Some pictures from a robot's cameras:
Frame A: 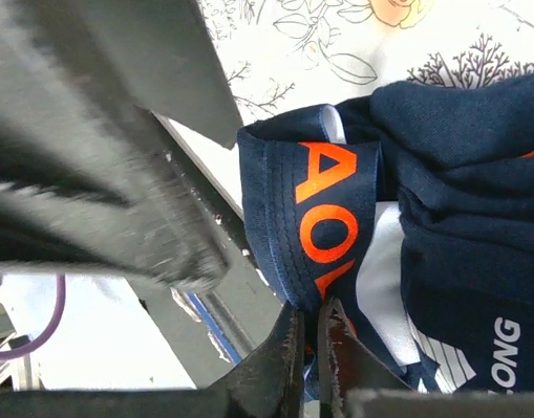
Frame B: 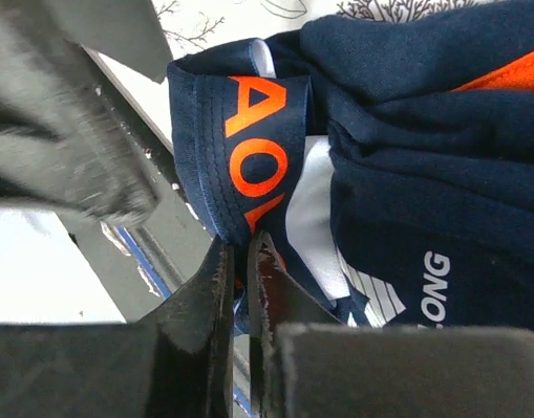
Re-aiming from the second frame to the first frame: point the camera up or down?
up
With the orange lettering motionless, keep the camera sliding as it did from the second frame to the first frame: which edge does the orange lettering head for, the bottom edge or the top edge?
the bottom edge
